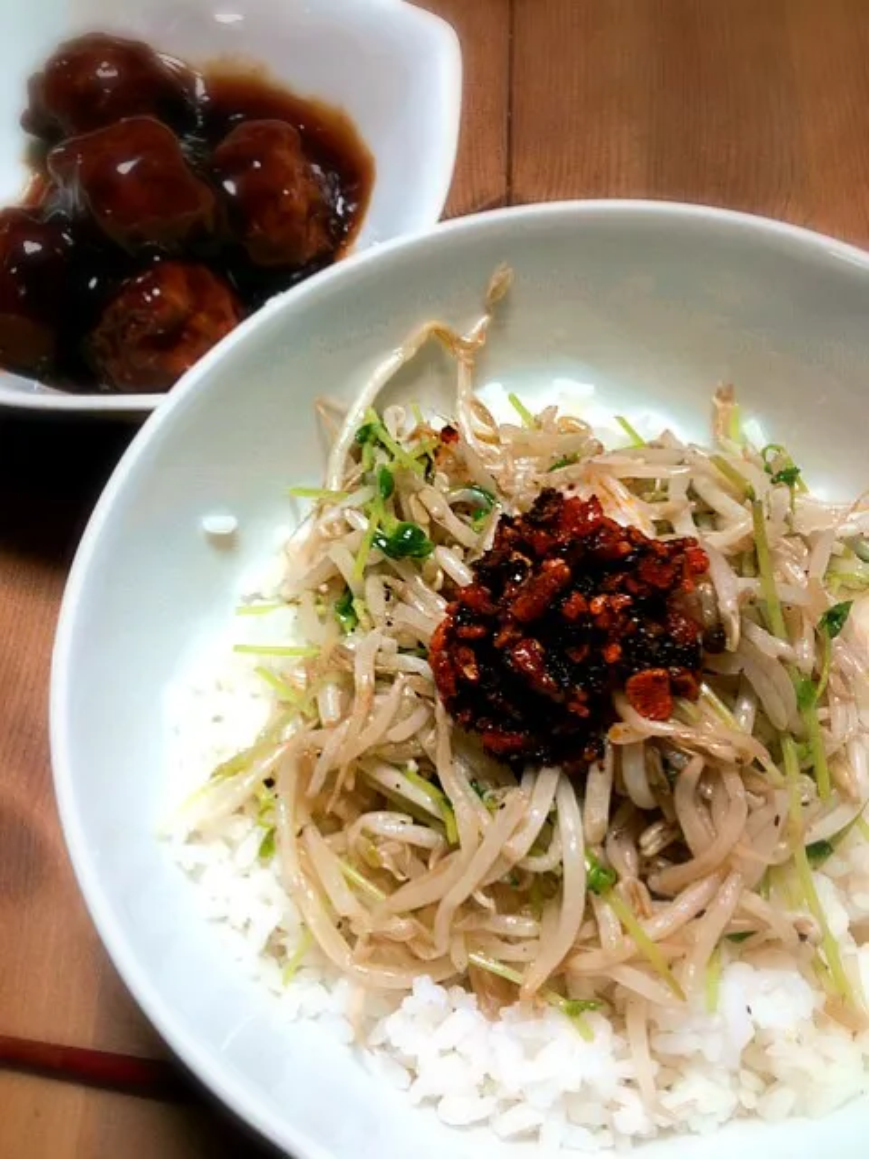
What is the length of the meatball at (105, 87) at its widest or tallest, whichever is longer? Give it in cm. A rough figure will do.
3 centimeters
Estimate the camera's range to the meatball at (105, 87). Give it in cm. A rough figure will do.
34 centimeters
